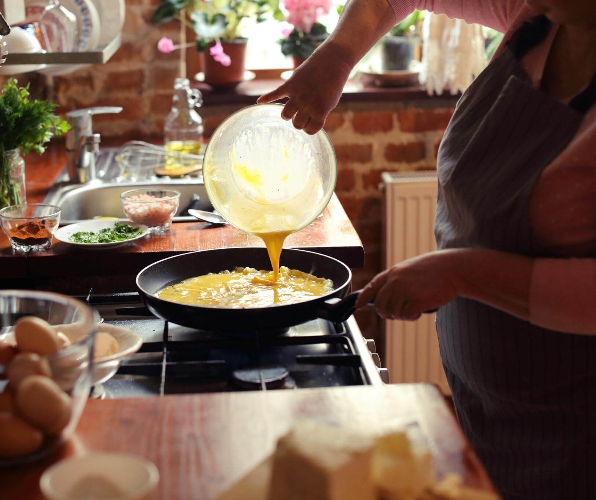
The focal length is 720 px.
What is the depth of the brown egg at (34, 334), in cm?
79.6
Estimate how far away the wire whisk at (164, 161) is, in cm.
244.7
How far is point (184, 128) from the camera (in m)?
2.529
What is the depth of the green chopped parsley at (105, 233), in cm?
171.6
